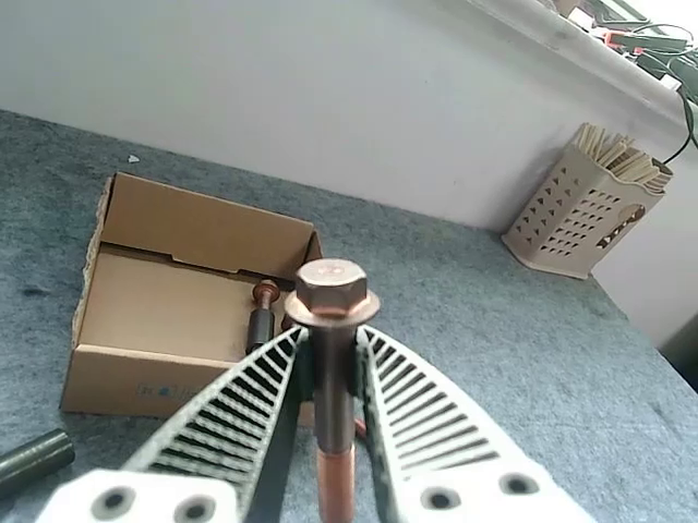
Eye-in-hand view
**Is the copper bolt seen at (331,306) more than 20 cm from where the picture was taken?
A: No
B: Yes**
A

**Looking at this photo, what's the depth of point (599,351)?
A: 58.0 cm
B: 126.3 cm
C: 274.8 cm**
A

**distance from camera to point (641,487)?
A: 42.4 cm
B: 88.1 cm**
A

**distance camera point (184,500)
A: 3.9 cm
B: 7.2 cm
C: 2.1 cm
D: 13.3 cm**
B

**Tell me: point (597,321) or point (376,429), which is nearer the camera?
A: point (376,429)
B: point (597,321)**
A

